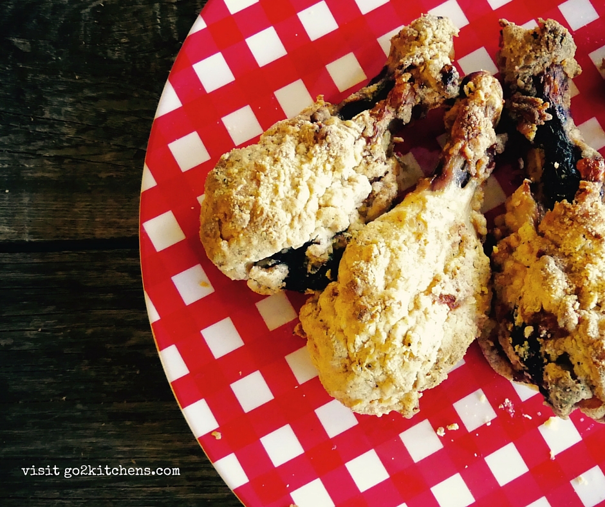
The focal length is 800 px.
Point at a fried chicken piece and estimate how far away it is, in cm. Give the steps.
Location: (414, 275)
Endpoints: (352, 409), (499, 85)
Apparent size = √((499 - 352)² + (409 - 85)²) = 356 px
Actual size ≈ 12.5 cm
Distance from the camera = focal length × actual size / apparent size = 800 × 12.5 / 356 = 28.1 cm
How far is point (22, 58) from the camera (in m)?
0.363
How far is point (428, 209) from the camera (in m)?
0.282
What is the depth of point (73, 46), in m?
0.362
